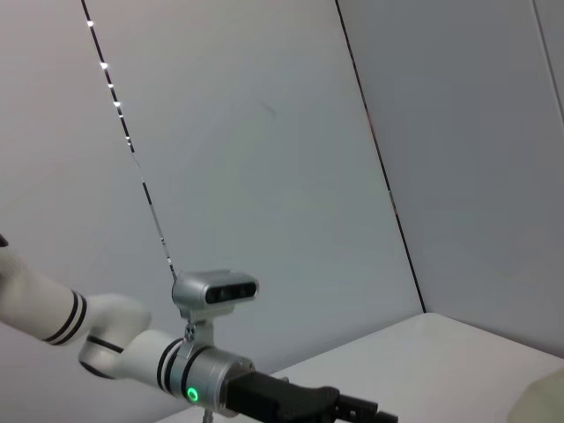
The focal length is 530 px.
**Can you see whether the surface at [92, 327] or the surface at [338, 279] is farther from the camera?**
surface at [338, 279]

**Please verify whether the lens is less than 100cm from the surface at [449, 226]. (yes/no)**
Yes

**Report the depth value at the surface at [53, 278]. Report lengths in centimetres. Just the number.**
80.0

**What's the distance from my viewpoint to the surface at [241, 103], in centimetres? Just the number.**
87.6

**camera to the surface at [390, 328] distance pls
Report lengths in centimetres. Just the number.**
94.3

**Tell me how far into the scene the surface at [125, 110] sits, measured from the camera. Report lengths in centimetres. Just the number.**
82.8

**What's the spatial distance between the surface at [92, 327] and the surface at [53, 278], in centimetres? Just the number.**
32.0

